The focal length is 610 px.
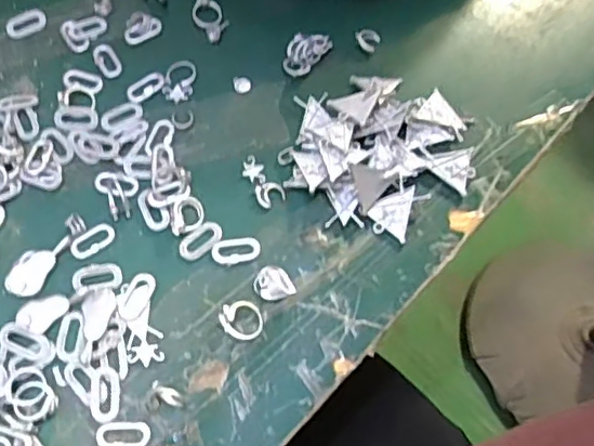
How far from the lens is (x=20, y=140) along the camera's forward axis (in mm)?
349

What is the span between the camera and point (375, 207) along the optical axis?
0.362 metres

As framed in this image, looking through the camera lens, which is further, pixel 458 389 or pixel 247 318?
pixel 458 389

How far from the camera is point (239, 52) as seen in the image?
400 mm

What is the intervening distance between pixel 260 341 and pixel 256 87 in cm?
16.2

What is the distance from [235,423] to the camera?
30.5 cm

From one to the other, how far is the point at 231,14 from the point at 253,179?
125 millimetres

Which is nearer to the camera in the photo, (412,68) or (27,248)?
(27,248)

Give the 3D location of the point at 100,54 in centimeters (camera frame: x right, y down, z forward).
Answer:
(-12.8, -11.0, 38.6)

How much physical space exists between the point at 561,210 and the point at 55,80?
3.728ft

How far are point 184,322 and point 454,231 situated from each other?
161mm

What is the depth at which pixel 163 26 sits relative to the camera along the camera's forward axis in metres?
0.402

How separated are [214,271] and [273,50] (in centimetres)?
15.6

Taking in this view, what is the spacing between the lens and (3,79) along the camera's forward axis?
36.9cm

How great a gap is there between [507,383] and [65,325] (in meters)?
0.906

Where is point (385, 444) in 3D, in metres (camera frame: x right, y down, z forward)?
(0.065, 0.170, 0.490)

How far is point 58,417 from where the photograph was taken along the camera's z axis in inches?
11.45

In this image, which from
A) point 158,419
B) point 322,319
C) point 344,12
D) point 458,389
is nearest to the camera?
point 158,419

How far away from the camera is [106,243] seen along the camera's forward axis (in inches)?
13.08

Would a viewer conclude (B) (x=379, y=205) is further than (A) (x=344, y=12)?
No

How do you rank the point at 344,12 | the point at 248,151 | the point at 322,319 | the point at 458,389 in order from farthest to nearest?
the point at 458,389 > the point at 344,12 > the point at 248,151 > the point at 322,319

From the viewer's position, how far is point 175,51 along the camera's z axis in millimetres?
394

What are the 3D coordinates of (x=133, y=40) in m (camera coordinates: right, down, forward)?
(-0.108, -0.121, 0.394)
